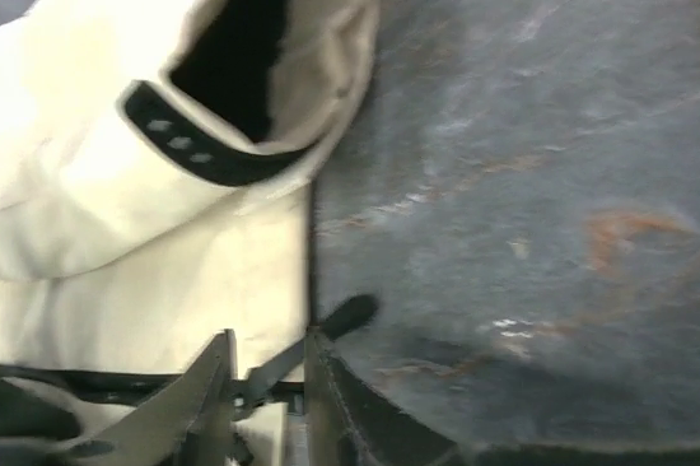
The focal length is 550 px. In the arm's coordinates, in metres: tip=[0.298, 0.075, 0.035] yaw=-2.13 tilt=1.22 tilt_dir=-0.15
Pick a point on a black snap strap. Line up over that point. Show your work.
Black snap strap: pixel (197, 145)
Going straight down, the gripper lands at: (341, 346)
Offset right in the picture ≈ 0.003 m
Offset up in the picture ≈ 0.048 m
Picture right, in the arm's axes = (cos(yaw), sin(yaw)) = (cos(-2.13), sin(-2.13)) = (-0.531, -0.848)
Picture up, in the arm's axes = (-sin(yaw), cos(yaw)) = (0.848, -0.531)
Move = offset right · picture right + offset up · picture up = 0.003 · (-0.531, -0.848) + 0.048 · (0.848, -0.531) = (0.039, -0.028) m
New position = tip + move = (0.298, 0.075) + (0.039, -0.028) = (0.337, 0.047) m
Distance to move = √(0.039² + (-0.028)²) = 0.048 m
Lined up to begin with (within 0.02 m)? 0.048 ≥ 0.02, so no
